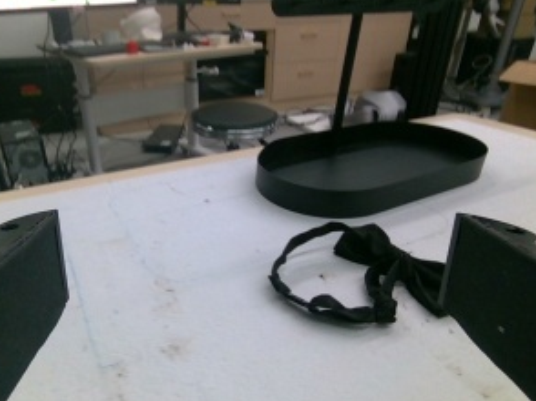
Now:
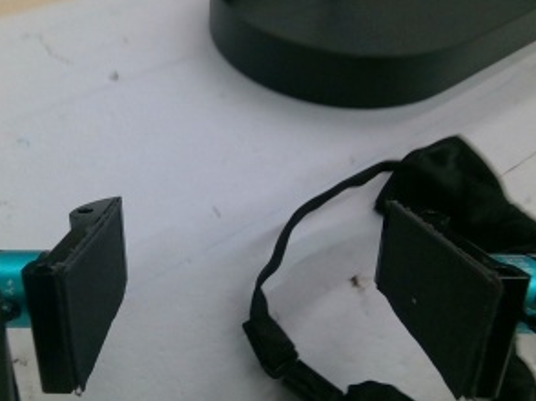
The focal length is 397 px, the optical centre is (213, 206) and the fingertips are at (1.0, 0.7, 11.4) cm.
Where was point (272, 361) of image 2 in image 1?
[281, 290]
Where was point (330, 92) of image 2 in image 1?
[318, 209]
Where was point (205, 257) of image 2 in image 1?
[251, 264]
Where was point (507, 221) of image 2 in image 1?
[388, 251]
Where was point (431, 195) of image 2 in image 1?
[357, 242]
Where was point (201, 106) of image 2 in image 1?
[251, 214]
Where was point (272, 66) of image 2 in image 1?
[288, 197]
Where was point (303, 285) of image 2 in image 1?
[297, 275]
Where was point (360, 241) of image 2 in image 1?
[325, 263]
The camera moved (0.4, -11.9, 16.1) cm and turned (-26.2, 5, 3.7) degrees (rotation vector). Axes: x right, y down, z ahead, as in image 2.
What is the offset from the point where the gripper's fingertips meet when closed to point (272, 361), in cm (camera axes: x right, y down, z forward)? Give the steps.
Match in image 1: (281, 290)
Lens distortion: small
Corrected for the turn = (281, 290) rotated by (26.2, -5, -3.7) degrees = (245, 102)
Shift in y = 102 − 361 = -259 px
Pixels from centre = 102 − 206 = -104 px
Depth = (focal length × move down − pixels from centre × move ahead) ÷ shift = (397 × (-11.9) − (-104) × 16.1) ÷ (-259) = (-4724.3 − (-1674.4)) ÷ (-259) = -3049.9 ÷ (-259) = 11.8 cm
Right of the camera = (x − centre x) × depth ÷ focal length = (272 − 213) × 11.8 ÷ 397 = 1.8 cm
Down from the camera = (y − centre y) × depth ÷ focal length = (361 − 206) × 11.8 ÷ 397 = 4.6 cm
Offset = (right, down, depth) − fingertips = (1.8, 4.6, 11.8) − (1.0, 0.7, 11.4) = (0.8, 3.9, 0.4) cm
Between the fingers? no
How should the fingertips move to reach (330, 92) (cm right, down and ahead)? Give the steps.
Match in image 1: (318, 209)
Lens distortion: small
Corrected for the turn = (318, 209) rotated by (26.2, -5, -3.7) degrees = (284, 10)
Shift in y = 10 − 92 = -82 px
Pixels from centre = 10 − 206 = -196 px
Depth = (focal length × move down − pixels from centre × move ahead) ÷ shift = (397 × (-11.9) − (-196) × 16.1) ÷ (-82) = (-4724.3 − (-3155.6)) ÷ (-82) = -1568.7 ÷ (-82) = 19.1 cm
Right of the camera = (x − centre x) × depth ÷ focal length = (330 − 213) × 19.1 ÷ 397 = 5.6 cm
Down from the camera = (y − centre y) × depth ÷ focal length = (92 − 206) × 19.1 ÷ 397 = -5.5 cm
Offset = (right, down, depth) − fingertips = (5.6, -5.5, 19.1) − (1.0, 0.7, 11.4) = (4.6, -6.2, 7.7) cm
Between the fingers? no
